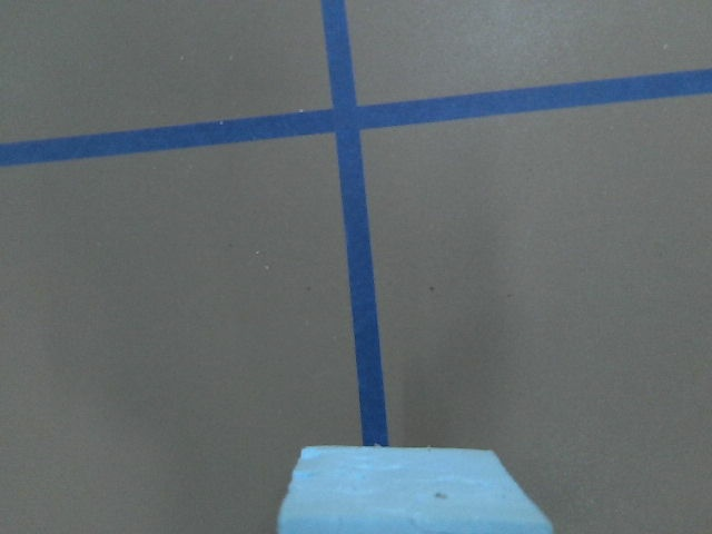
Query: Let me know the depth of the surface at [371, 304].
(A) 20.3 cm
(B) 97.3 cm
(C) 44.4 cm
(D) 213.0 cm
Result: (A) 20.3 cm
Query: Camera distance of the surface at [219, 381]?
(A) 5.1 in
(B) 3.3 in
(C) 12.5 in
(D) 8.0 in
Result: (D) 8.0 in
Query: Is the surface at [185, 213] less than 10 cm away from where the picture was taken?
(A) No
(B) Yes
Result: (A) No
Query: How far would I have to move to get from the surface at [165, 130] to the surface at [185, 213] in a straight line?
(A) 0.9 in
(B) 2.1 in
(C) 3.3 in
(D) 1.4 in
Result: (D) 1.4 in
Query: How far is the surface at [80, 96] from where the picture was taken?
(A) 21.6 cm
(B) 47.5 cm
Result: (A) 21.6 cm
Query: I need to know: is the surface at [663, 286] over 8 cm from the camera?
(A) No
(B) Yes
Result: (B) Yes
